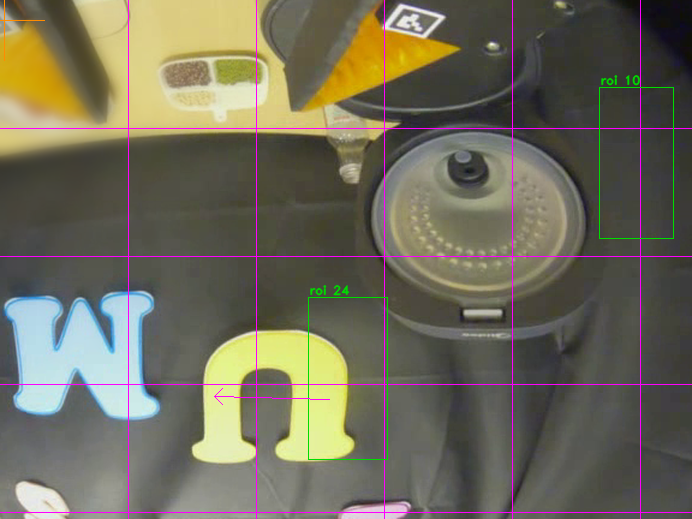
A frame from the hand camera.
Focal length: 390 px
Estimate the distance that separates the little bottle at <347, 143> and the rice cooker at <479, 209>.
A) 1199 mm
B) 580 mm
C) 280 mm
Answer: C) 280 mm
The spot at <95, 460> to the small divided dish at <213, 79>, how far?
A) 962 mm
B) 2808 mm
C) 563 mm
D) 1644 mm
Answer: A) 962 mm
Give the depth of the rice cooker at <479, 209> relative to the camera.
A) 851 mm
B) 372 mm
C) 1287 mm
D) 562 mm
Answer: B) 372 mm
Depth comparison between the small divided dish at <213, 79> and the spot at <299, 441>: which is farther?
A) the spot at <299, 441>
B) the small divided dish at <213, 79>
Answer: A) the spot at <299, 441>
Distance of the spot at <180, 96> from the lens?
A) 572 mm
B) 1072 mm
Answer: A) 572 mm
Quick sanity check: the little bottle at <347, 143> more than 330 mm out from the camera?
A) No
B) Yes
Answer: B) Yes
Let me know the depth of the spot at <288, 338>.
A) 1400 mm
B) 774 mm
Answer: B) 774 mm
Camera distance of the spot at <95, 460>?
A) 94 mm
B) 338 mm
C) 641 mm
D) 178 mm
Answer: C) 641 mm
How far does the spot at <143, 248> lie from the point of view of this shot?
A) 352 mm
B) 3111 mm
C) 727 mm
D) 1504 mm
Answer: C) 727 mm
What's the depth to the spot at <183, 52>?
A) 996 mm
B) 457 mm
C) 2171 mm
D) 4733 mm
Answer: B) 457 mm
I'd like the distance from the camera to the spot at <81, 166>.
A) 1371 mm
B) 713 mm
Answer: B) 713 mm
